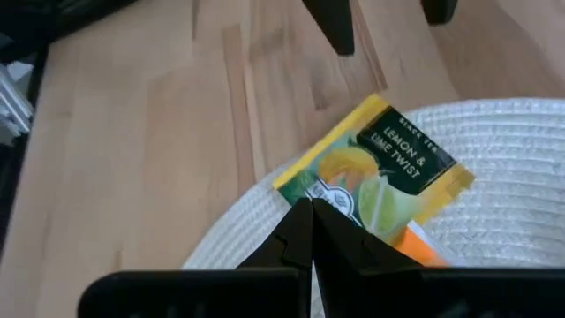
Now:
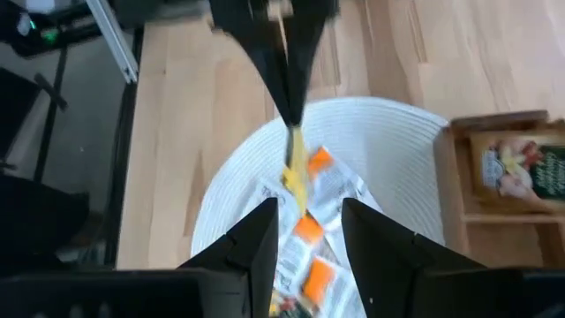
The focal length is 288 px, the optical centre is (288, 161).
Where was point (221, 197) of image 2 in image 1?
out of view
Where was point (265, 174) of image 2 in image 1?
hidden
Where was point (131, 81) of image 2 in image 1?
[20, 133]
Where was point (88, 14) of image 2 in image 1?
out of view
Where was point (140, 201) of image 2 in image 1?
out of view
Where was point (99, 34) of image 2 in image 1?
out of view
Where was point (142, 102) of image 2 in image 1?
[33, 166]
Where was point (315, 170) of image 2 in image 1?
hidden
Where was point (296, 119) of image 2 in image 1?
moved
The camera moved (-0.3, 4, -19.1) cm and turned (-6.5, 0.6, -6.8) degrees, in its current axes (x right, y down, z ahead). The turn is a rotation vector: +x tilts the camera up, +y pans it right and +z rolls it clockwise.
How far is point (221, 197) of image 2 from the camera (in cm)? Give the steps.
Match in image 1: out of view, so can't triangulate
Depth ≈ 35.7 cm
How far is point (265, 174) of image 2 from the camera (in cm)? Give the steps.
Match in image 1: hidden, so can't triangulate
Depth ≈ 34.7 cm
